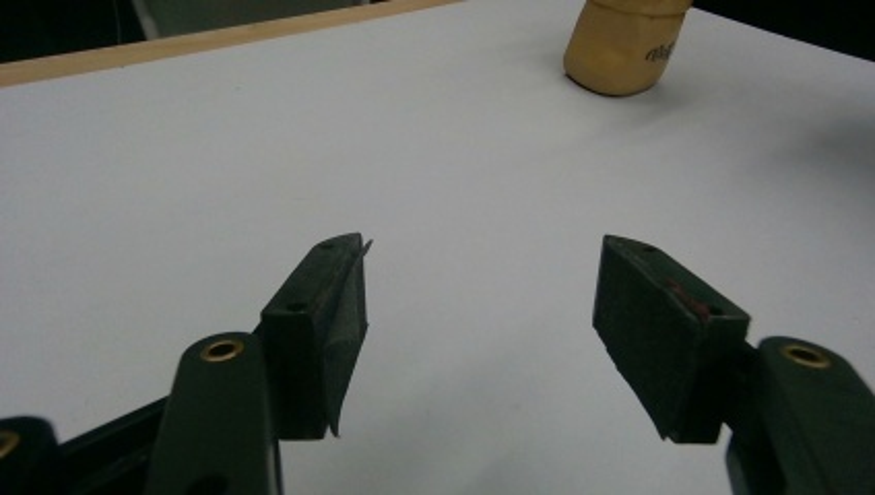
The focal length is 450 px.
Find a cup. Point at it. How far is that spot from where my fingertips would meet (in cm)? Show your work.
Where the fingertips would meet: pixel (476, 277), depth ≈ 11.4 cm
Cup: pixel (624, 48), depth ≈ 32.3 cm
Forward = object depth - fingertip depth = 32.3 - 11.4 = 20.9 cm
Right of the fingertips ≈ 12.5 cm
Down from the fingertips ≈ -15.2 cm
Distance = √(forward² + right² + down²) = √(20.9² + 12.5² + (-15.2)²) = 28.7 cm
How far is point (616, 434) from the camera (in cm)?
15.9
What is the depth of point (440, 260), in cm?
21.3
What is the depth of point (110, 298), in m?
0.18
